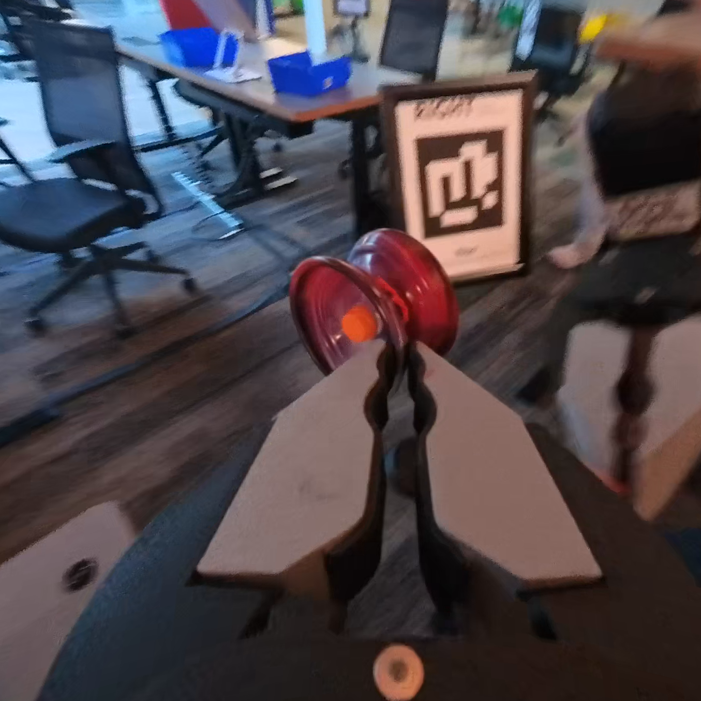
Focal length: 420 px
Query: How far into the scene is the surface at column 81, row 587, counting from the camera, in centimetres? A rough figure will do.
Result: approx. 49 cm
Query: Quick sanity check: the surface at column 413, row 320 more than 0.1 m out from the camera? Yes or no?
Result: yes
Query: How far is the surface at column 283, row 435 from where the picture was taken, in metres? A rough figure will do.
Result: approx. 0.09 m
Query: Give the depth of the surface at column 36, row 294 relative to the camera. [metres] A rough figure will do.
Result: approx. 2.24 m
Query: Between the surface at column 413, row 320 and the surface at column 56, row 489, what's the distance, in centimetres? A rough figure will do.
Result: approx. 169 cm
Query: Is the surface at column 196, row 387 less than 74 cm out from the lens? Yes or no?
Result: no
